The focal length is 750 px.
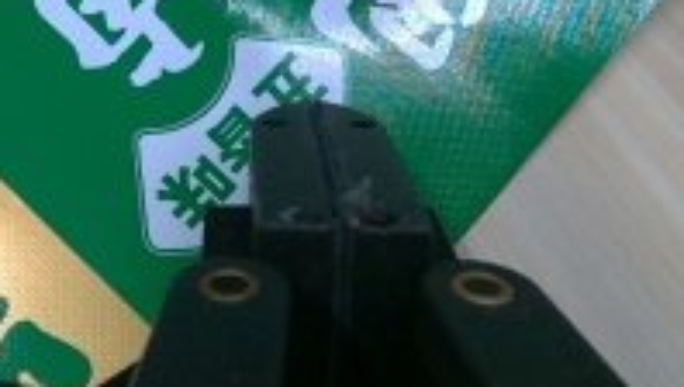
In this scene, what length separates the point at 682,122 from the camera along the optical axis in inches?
5.11

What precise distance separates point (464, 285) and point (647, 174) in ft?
0.21

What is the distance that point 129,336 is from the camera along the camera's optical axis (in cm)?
10.9

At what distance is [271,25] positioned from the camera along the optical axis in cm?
12.2

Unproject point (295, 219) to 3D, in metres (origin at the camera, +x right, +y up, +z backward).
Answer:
(-0.005, -0.003, -0.077)

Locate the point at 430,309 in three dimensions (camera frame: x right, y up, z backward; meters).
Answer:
(0.008, -0.010, -0.071)

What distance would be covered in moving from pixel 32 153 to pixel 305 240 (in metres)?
0.06

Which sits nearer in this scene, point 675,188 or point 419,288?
point 419,288

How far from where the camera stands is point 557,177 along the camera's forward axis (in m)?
0.12

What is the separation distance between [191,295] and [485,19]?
80 millimetres

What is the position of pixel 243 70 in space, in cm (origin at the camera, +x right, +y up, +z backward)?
(-1.6, 2.0, -12.0)

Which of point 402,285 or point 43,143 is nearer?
point 402,285

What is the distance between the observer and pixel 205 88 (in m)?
0.12

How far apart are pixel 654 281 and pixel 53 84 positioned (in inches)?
3.83

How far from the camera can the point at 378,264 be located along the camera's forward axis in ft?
0.25

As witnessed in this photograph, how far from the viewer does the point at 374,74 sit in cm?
12.4

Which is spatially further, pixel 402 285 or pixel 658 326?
pixel 658 326

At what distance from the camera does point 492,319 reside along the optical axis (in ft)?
0.23

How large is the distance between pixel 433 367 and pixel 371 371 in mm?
12

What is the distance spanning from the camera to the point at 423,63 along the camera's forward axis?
0.12 meters
